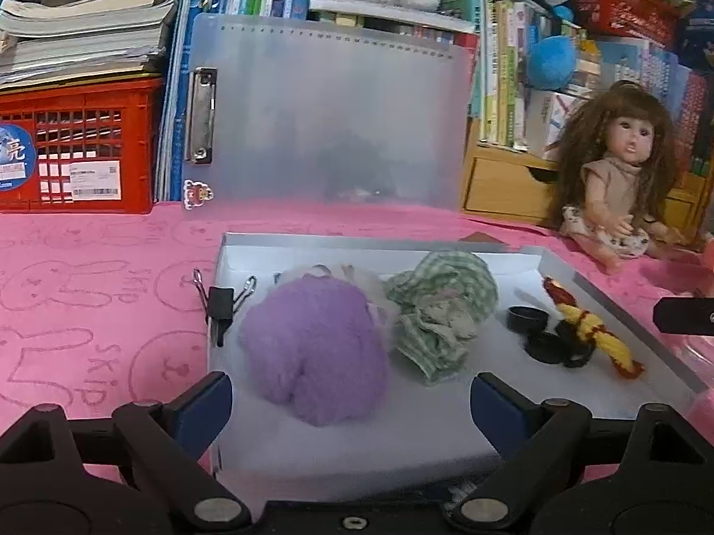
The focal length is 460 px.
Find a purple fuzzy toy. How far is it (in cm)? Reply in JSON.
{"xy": [317, 351], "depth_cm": 21.3}
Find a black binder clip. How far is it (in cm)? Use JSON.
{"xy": [222, 302], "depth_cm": 25.4}
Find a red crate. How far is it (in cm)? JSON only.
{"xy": [27, 150], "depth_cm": 39.3}
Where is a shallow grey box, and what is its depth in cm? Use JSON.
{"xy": [624, 321], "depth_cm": 31.2}
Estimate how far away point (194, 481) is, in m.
0.066
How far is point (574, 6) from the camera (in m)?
0.604
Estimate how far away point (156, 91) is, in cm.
42.4
